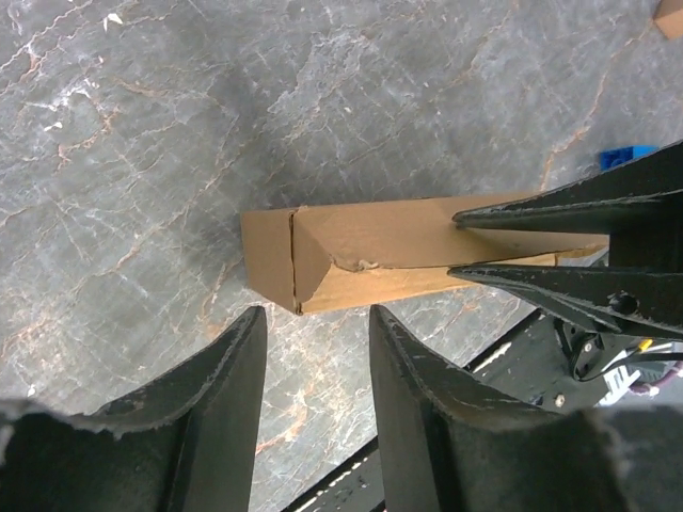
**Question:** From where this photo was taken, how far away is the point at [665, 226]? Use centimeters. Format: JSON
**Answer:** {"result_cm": 19.4}

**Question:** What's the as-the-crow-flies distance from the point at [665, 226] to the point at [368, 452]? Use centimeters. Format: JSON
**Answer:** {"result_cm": 24.9}

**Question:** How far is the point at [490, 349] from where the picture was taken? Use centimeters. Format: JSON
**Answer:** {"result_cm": 39.8}

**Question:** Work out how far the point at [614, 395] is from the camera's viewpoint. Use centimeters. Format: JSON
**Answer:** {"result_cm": 46.3}

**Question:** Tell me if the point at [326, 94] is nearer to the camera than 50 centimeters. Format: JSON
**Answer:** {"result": true}

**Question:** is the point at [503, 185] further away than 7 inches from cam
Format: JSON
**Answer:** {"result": true}

